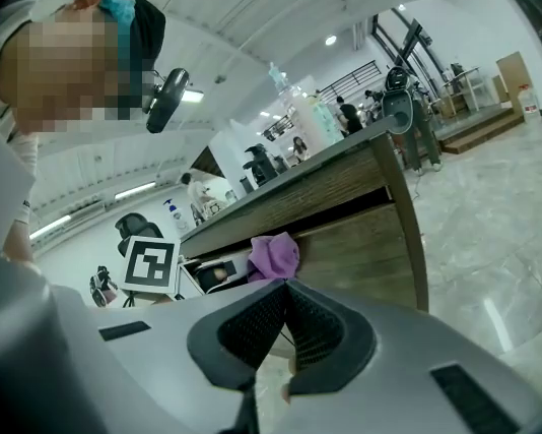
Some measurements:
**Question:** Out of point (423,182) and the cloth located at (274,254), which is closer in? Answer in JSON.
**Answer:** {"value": "cloth located at (274,254)"}

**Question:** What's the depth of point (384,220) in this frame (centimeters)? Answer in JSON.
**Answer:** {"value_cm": 16}

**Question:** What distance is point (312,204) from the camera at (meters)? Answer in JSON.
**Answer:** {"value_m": 0.19}

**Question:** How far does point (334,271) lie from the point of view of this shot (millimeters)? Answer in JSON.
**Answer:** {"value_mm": 224}

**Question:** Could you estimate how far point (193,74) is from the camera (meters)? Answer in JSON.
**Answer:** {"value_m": 1.68}

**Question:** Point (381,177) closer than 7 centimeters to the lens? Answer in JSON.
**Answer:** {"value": false}

